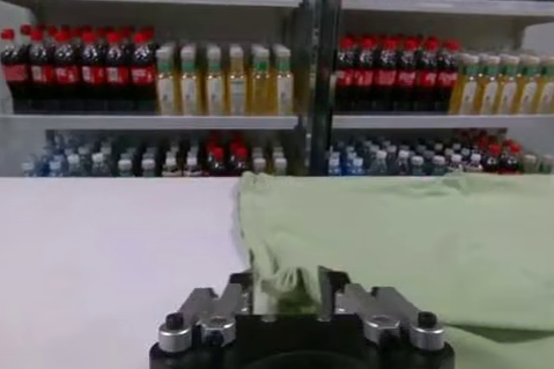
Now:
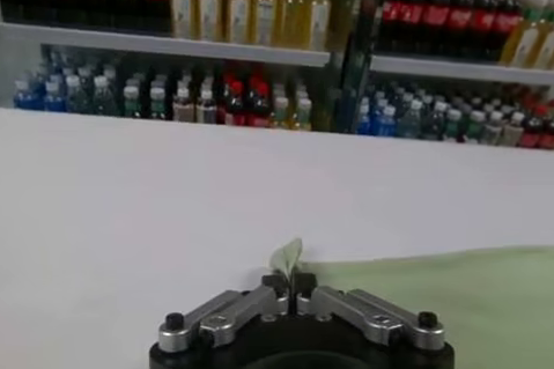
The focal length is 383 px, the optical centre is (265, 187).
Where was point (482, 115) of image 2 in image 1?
[443, 158]
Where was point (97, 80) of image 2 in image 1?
[95, 156]
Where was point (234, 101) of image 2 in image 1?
[217, 165]
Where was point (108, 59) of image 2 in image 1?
[104, 138]
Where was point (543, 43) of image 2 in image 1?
[483, 93]
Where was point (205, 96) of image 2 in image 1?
[190, 163]
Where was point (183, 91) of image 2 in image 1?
[171, 160]
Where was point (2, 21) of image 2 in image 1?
[13, 113]
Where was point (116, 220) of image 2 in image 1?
[99, 246]
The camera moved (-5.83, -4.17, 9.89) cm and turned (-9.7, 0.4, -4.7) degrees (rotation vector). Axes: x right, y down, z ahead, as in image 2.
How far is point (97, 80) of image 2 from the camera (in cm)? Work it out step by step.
Same point in image 1: (95, 156)
Lens distortion: small
Corrected for the turn = (95, 156) rotated by (9.7, -0.4, 4.7) degrees = (92, 74)
Parallax in y = 74 - 80 = -6 px, too small to triangulate
Depth ~ 104.9 cm
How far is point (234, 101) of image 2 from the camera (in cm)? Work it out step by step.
Same point in image 1: (217, 165)
Lens distortion: small
Corrected for the turn = (217, 165) rotated by (9.7, -0.4, 4.7) degrees = (218, 95)
Parallax in x = 218 - 234 = -16 px
Pixels from centre = 218 - 265 = -47 px
Depth = (focal length * move right - pixels from centre * move ahead) / parallax = (383 * (-5.83) - (-47) * 9.89) / (-16) = (-2232.89 - (-464.83)) / (-16) = -1768.06 / (-16) = 110.5 cm
